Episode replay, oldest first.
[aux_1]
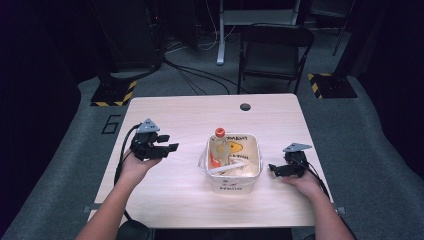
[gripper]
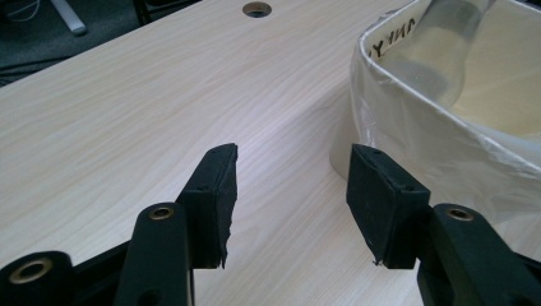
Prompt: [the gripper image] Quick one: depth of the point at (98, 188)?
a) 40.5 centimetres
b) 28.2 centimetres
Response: b) 28.2 centimetres

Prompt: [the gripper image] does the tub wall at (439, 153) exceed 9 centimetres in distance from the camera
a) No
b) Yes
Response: b) Yes

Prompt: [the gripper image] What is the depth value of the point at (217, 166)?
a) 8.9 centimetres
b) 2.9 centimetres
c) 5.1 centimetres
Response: a) 8.9 centimetres

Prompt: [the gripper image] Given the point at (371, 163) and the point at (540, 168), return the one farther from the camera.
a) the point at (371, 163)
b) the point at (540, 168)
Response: b) the point at (540, 168)

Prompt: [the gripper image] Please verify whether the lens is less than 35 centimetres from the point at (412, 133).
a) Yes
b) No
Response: a) Yes

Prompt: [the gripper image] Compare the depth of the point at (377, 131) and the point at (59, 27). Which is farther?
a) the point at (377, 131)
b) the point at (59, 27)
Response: b) the point at (59, 27)

